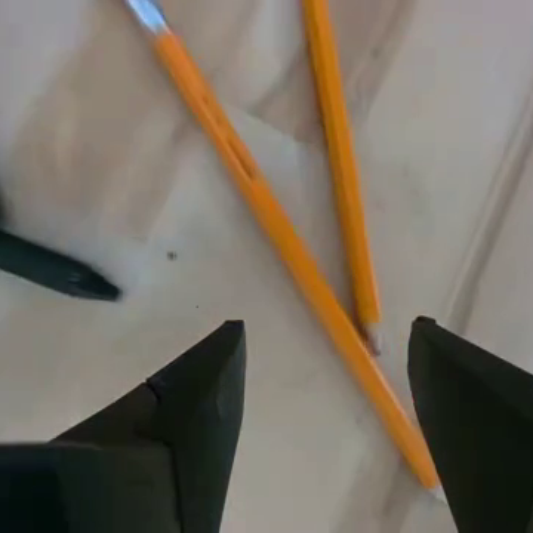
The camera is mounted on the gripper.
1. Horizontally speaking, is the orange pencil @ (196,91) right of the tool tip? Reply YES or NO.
NO
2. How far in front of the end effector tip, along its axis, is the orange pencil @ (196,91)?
The orange pencil @ (196,91): 0.055 m.
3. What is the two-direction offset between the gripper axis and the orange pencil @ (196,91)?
You'd move 0.038 m left and 0.054 m up.
